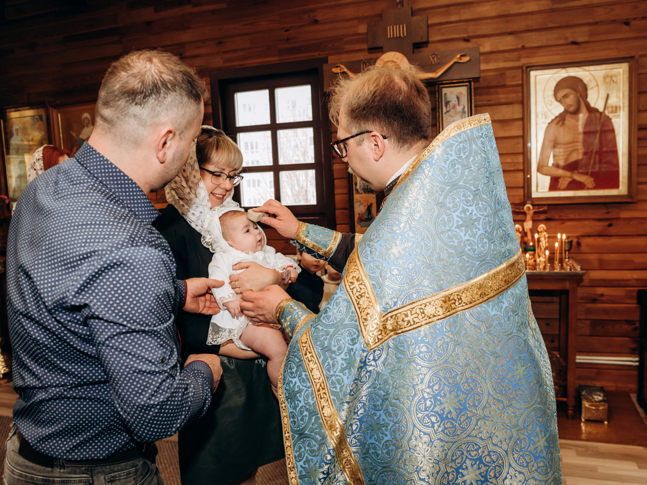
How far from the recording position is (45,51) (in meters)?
5.10

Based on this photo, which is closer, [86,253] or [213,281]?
[86,253]

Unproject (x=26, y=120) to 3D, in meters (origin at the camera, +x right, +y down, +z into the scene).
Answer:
(-3.42, -1.41, 5.17)

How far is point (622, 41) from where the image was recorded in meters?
3.53

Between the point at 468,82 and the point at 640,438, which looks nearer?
the point at 640,438

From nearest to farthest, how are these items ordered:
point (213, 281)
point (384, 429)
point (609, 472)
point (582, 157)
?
point (384, 429), point (213, 281), point (609, 472), point (582, 157)

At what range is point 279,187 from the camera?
4566mm

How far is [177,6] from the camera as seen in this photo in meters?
4.55

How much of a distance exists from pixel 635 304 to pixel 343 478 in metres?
3.60

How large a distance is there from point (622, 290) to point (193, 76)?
3913 millimetres

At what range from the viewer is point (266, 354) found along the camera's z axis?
170 centimetres

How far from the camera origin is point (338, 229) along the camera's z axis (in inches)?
169

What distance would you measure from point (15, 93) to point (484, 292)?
601 centimetres

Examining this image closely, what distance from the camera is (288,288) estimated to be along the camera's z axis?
2049 millimetres

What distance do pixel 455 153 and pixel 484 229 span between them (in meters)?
0.22

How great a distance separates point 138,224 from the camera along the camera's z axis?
1015 mm

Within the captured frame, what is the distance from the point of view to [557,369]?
11.5ft

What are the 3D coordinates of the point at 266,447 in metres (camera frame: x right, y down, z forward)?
(-0.23, 0.83, 1.82)

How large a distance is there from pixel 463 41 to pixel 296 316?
3379 mm

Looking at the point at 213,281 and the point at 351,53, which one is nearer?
the point at 213,281

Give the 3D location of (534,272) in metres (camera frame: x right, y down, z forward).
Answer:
(1.53, 0.22, 3.25)

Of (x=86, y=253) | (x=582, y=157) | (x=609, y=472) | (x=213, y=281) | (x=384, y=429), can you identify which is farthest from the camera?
(x=582, y=157)

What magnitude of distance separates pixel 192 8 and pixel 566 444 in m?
5.01
